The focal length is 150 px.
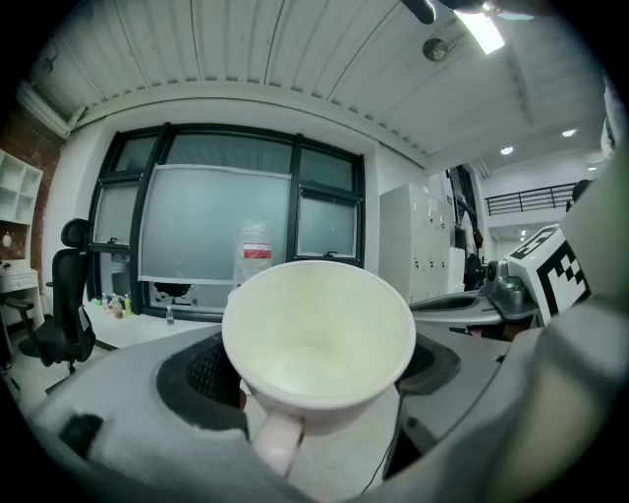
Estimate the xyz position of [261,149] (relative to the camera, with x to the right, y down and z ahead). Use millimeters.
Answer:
(-628, -1204, 1506)

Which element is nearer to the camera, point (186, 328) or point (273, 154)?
point (186, 328)

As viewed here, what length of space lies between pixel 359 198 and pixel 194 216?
188.5 centimetres

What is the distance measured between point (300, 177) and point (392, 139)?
1439mm

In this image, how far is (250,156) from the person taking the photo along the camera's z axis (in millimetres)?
1458

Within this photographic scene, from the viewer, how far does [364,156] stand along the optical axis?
184.4 cm

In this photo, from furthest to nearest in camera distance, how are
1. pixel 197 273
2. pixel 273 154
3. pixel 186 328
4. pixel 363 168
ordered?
pixel 363 168 → pixel 273 154 → pixel 197 273 → pixel 186 328

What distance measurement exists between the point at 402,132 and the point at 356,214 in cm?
142.7

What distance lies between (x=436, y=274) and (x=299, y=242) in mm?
1547

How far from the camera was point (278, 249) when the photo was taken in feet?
5.050

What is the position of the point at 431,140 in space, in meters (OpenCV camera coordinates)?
(1.757, -1.665, 1.581)

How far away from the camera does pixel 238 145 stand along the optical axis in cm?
140.3

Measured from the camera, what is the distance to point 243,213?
4.605 ft

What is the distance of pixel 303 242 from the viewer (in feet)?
5.316

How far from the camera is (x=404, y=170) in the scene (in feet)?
5.956

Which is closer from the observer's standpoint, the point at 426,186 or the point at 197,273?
the point at 197,273

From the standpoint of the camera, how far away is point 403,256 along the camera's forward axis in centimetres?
126.4
